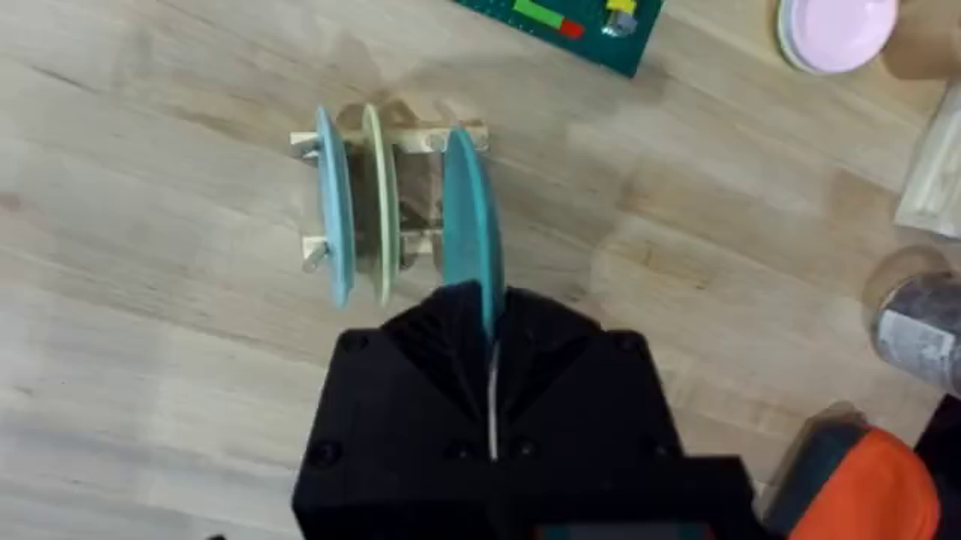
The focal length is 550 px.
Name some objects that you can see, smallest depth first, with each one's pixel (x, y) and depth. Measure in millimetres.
- light blue plate: [335, 203]; 261 mm
- light green plate: [385, 243]; 267 mm
- orange and gray object: [847, 480]; 453 mm

